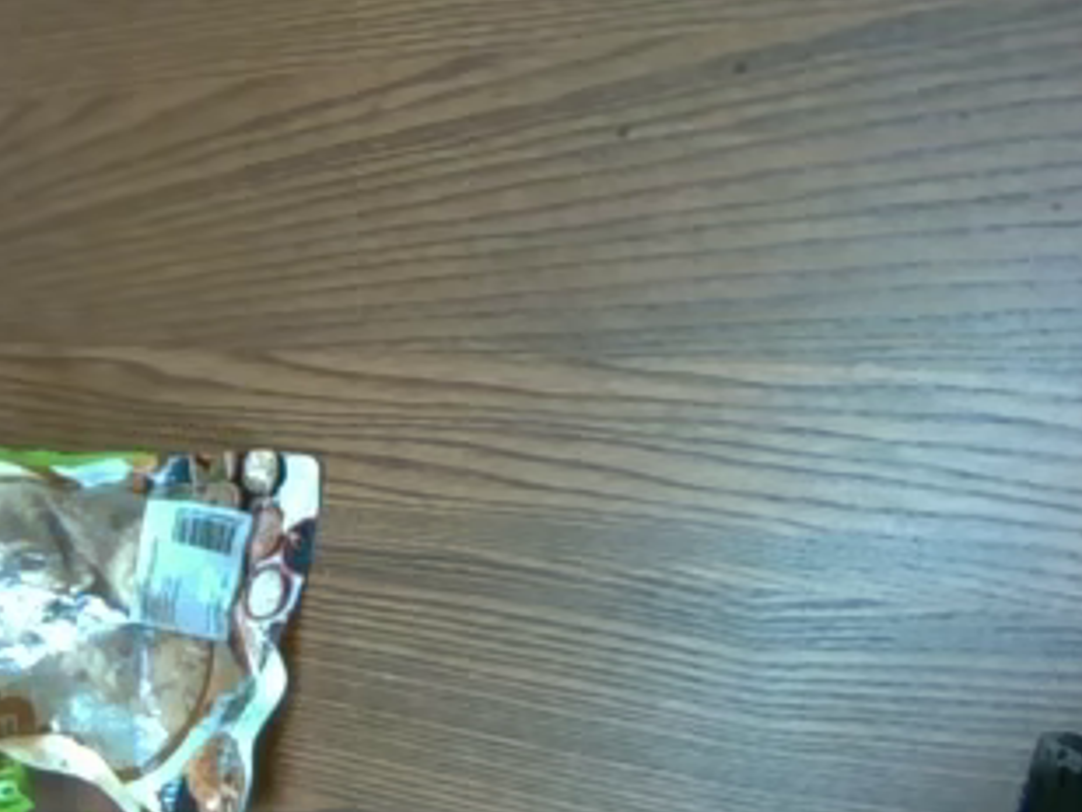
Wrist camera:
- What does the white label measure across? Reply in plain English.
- 4.1 centimetres
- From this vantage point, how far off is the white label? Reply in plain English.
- The camera is 44.3 centimetres from the white label.
